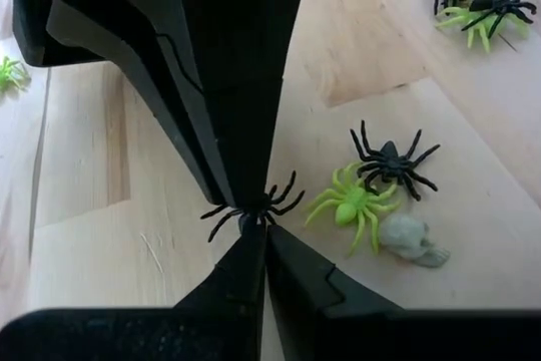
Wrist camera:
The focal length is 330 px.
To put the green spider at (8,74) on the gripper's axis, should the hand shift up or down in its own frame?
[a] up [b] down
a
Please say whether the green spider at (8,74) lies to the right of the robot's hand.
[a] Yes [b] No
b
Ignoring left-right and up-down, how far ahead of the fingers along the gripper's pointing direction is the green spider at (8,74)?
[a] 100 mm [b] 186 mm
a
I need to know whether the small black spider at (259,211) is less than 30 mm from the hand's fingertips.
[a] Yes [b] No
a
